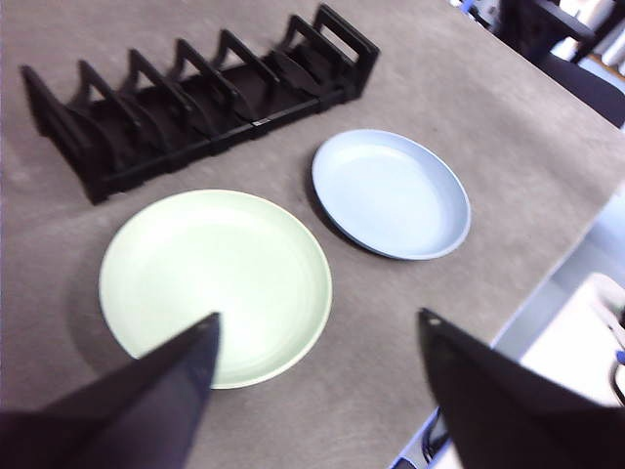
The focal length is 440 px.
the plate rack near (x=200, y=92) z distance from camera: 53.5 centimetres
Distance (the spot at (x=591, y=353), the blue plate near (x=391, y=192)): 28.5 centimetres
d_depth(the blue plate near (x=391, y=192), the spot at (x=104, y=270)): 18.0 centimetres
